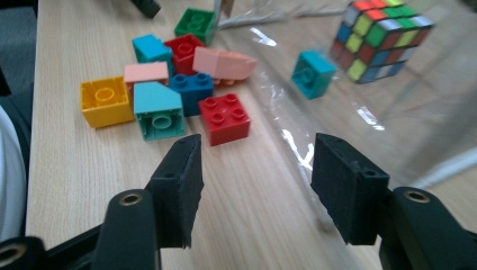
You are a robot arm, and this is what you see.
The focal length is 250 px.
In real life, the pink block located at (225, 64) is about 52 mm long.
